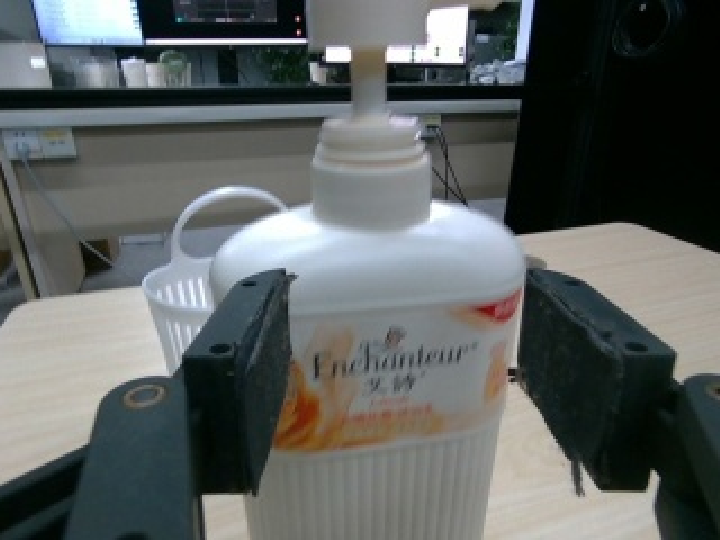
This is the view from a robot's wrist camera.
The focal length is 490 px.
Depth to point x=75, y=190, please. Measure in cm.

144.5 cm or so.

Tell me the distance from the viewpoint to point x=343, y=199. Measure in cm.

I'd estimate 13.6 cm.

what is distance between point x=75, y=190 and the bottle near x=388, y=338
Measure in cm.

158.2 cm

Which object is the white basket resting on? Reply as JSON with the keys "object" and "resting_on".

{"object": "white basket", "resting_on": "light wood table"}

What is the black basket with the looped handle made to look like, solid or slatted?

Slatted, but the basket is white, not black.

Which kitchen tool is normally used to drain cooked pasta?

A colander

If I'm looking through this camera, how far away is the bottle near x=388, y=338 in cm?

It's about 13.1 cm away.

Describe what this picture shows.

A white Enchanteur pump bottle stands between the two dark jaws of a gripper, with a light wood table, a white basket and some computer screens behind it.

